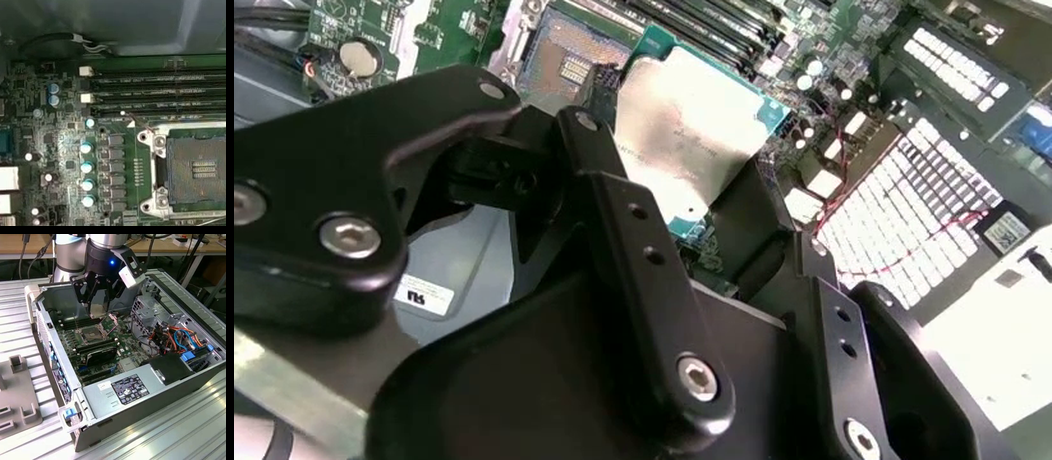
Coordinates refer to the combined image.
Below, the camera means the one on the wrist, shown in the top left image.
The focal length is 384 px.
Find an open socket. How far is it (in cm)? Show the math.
Pixel: (202, 173)
Opposite edges: (201, 122), (205, 216)
Size in pixels = √((205 − 201)² + (216 − 122)²) = 94 px
Actual size ≈ 7.5 cm
Depth = focal length × actual size / size in pixels = 384 × 7.5 / 94 = 30.6 cm
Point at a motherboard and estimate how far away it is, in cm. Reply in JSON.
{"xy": [52, 149], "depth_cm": 30.3}
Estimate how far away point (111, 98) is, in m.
0.298
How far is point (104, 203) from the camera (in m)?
0.304
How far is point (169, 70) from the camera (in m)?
0.300
